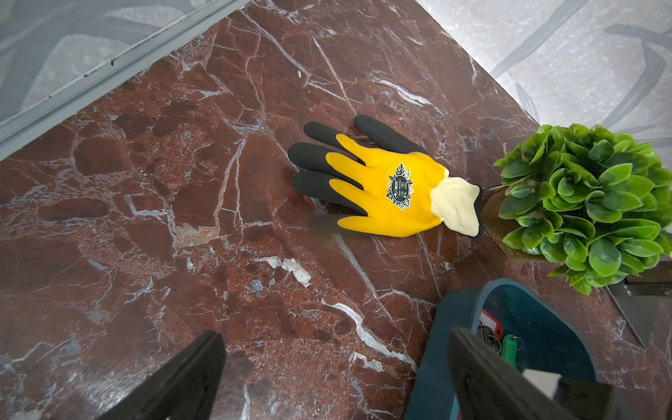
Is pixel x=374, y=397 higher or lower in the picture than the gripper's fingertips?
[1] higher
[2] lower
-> [2] lower
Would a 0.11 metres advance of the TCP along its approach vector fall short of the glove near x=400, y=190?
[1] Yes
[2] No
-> [1] Yes
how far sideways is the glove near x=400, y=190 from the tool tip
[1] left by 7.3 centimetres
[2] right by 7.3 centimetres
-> [2] right by 7.3 centimetres
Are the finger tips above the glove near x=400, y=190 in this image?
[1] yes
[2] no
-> [2] no
